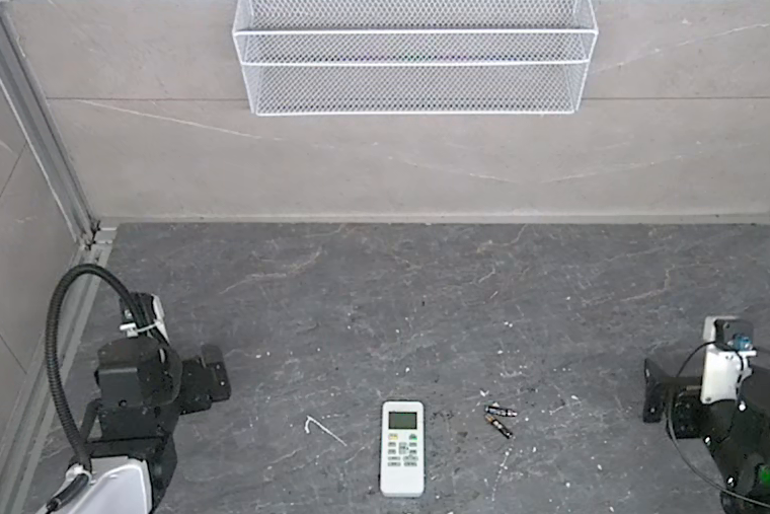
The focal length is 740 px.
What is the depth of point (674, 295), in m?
1.14
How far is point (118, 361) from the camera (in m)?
0.69
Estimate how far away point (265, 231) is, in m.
1.22
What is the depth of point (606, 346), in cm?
108.0
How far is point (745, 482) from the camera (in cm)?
68.7
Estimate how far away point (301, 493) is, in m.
0.93
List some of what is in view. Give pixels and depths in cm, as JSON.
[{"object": "white wire mesh basket", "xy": [352, 60], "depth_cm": 89.6}]
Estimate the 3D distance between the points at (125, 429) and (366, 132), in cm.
61.6
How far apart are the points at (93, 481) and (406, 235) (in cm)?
71.2
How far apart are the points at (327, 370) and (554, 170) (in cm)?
49.0
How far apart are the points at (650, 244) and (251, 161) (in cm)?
65.7
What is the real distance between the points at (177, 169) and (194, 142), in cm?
6.7
